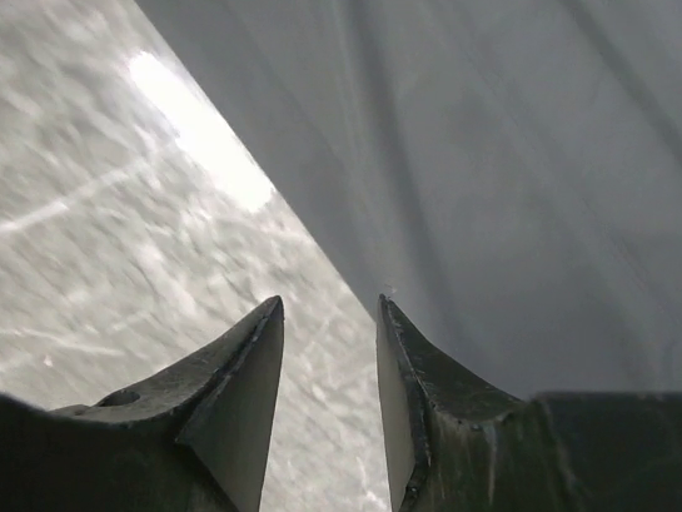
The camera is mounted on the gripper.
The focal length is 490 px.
camera range to the spot at (93, 364): 29.2 centimetres.
the spot at (184, 396) to the spot at (185, 346) straight line: 21.2 centimetres.
depth at the spot at (556, 100): 21.7 centimetres.
